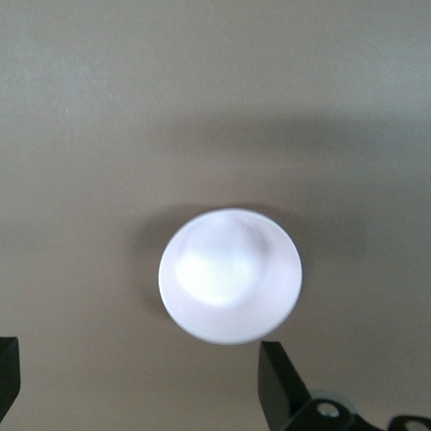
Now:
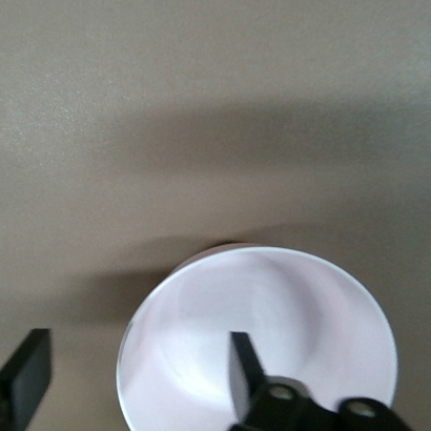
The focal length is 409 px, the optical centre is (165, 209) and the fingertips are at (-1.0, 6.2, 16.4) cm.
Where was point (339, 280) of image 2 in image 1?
[280, 237]
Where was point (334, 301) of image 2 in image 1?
[276, 250]
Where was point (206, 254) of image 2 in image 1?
[207, 214]
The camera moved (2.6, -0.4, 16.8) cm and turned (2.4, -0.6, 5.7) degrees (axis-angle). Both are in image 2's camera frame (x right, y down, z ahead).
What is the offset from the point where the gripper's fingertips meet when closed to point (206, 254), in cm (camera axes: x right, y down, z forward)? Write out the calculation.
Match in image 1: (207, 214)
Lens distortion: small
With the camera's turn undone = (207, 214) rotated by (-2.4, 0.6, -5.7) degrees = (213, 227)
Shift in y = 227 − 254 = -27 px
Pixels from centre = 227 − 209 = 18 px
Depth = (focal length × move down − pixels from centre × move ahead) / shift = (409 × (-0.4) − 18 × 16.8) / (-27) = (-163.6 − 302.4) / (-27) = -466 / (-27) = 17.3 cm
Right of the camera = (x − centre x) × depth / focal length = (206 − 165) × 17.3 / 409 = 1.7 cm
Down from the camera = (y − centre y) × depth / focal length = (254 − 209) × 17.3 / 409 = 1.9 cm
Offset = (right, down, depth) − fingertips = (1.7, 1.9, 17.3) − (-1.0, 6.2, 16.4) = (2.7, -4.3, 0.9) cm
Between the fingers? no
